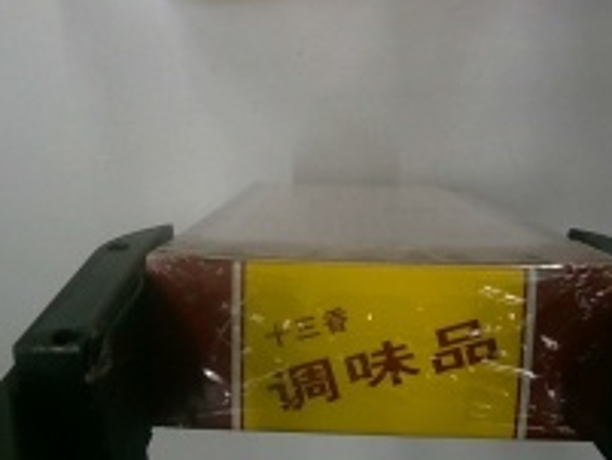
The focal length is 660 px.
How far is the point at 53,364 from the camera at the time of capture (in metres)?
0.068

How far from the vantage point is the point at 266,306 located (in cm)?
8.1

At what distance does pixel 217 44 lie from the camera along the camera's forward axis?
0.741 feet

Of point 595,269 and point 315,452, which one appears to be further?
point 315,452

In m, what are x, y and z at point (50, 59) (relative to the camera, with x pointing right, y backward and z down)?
(-0.089, -0.230, -0.059)

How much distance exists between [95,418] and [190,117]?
0.171 metres

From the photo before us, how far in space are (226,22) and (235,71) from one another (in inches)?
0.65

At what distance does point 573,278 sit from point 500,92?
0.155 m

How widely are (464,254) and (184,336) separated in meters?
0.037

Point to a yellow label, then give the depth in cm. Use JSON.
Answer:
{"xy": [385, 367], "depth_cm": 8.1}

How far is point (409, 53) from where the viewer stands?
0.732ft

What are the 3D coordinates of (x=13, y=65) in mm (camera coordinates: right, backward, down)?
(-102, -231, -57)

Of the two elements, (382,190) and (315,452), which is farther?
(315,452)

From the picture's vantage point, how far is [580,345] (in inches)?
3.24

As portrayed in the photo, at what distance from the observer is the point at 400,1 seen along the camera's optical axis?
0.221 meters

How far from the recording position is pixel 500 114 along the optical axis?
0.224 m

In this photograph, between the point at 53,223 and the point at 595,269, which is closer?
the point at 595,269

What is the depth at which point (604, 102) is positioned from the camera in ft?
0.727
